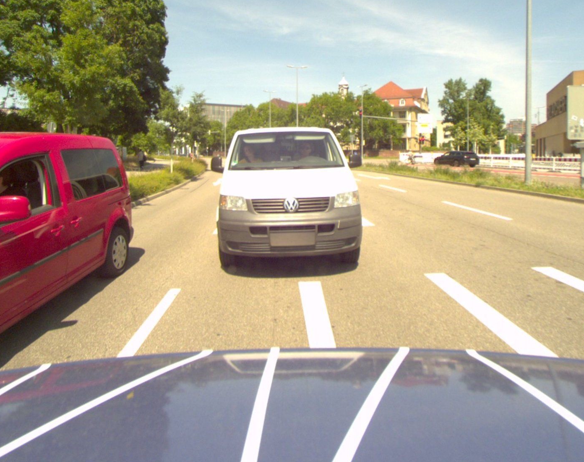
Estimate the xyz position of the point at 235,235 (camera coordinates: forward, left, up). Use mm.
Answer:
(4512, 670, -30)

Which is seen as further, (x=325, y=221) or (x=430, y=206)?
(x=430, y=206)

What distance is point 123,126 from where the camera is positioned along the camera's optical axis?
32493 millimetres

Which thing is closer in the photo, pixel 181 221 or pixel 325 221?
pixel 325 221

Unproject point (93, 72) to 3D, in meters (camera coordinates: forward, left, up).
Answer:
(8.25, 4.70, 3.69)

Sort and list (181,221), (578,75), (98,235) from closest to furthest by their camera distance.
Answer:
(98,235) < (181,221) < (578,75)

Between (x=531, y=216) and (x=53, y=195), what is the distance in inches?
384

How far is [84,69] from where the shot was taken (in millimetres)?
8193

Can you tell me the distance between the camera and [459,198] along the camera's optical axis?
12.7m

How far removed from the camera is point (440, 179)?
1800 centimetres

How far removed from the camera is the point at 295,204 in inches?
174

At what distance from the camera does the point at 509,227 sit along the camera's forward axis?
8.22 m

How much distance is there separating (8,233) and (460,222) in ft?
27.4

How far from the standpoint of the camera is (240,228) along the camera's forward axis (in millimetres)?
4416

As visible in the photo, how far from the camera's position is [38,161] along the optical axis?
348 cm

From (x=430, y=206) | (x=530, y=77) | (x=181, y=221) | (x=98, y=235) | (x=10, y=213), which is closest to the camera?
(x=10, y=213)

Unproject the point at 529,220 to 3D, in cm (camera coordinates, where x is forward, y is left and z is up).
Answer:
(883, -525, 29)

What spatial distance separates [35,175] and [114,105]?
25.2 metres

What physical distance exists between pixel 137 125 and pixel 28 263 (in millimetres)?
33057

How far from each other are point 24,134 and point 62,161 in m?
37.2

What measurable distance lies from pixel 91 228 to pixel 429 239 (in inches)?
222

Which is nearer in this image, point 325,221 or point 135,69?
point 325,221

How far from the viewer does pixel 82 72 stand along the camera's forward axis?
8.82m
